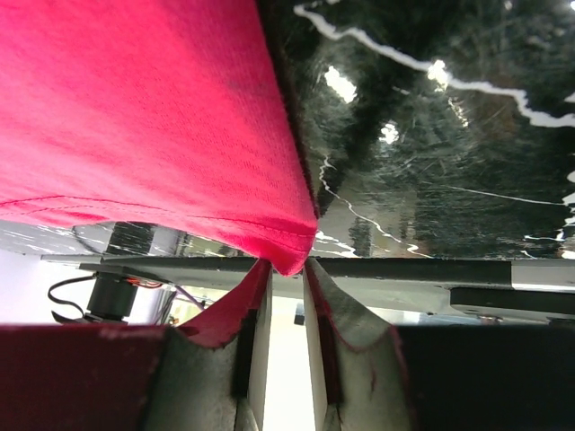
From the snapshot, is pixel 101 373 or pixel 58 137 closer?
pixel 101 373

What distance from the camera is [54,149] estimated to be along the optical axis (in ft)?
0.327

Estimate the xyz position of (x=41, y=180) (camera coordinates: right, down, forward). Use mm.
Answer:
(-93, -15, 129)

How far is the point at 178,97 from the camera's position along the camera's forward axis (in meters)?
0.065

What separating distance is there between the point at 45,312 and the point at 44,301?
0.076 feet

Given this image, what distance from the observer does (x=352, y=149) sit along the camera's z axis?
75 millimetres

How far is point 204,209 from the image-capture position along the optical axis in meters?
0.130

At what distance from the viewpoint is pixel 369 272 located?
210 millimetres

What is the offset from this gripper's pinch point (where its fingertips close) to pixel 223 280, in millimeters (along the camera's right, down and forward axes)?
(-70, 46, 226)

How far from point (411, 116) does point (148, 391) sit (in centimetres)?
5.6

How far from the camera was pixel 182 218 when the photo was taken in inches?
5.72

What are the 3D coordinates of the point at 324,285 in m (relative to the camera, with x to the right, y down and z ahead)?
(0.011, 0.021, 0.113)

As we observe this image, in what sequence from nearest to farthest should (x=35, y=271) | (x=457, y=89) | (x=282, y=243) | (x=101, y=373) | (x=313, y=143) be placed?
1. (x=101, y=373)
2. (x=457, y=89)
3. (x=313, y=143)
4. (x=282, y=243)
5. (x=35, y=271)

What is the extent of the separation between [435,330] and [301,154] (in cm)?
5.5

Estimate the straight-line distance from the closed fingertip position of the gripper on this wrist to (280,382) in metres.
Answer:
1.189

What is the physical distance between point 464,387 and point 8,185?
6.87 inches

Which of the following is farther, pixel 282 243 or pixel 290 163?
pixel 282 243

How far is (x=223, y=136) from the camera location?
76mm

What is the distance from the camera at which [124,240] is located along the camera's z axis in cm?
25.6

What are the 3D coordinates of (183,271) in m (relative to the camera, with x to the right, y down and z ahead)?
(-0.114, 0.055, 0.373)

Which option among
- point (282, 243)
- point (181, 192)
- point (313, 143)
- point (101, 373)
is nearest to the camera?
point (101, 373)

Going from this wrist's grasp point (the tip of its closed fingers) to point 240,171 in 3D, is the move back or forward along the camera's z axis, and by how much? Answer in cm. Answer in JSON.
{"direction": "back", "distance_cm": 5.7}

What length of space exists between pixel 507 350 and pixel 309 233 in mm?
102

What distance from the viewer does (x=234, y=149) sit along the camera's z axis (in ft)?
0.266

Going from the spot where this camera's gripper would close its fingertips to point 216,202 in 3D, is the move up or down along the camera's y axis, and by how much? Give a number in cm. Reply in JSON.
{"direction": "up", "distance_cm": 2.5}

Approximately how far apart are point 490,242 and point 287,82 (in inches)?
3.63

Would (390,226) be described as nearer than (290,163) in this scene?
No
